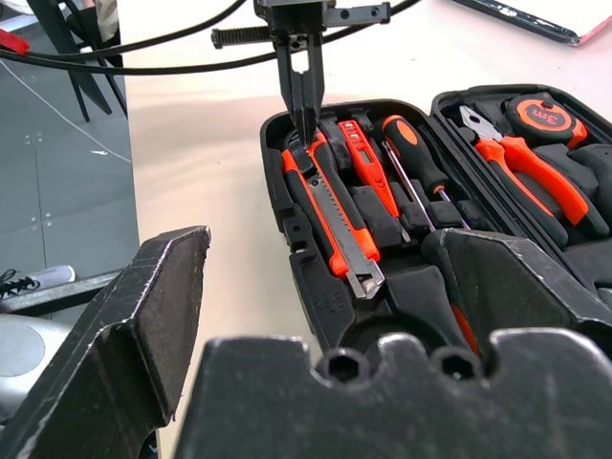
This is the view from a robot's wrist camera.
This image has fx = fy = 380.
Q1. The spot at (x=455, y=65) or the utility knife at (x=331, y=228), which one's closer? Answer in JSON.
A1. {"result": "utility knife at (x=331, y=228)"}

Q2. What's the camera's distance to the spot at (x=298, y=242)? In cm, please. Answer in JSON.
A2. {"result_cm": 21.6}

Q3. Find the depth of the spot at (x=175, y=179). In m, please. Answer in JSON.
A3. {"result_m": 0.282}

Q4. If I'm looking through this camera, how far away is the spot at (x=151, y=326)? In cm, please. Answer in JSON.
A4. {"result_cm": 6.3}

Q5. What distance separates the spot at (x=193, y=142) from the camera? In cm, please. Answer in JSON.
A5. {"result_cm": 31.1}

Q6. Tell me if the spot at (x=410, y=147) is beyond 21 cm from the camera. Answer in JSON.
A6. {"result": true}

